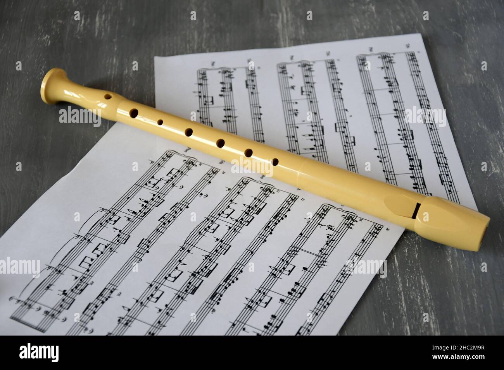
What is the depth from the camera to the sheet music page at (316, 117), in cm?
41.2
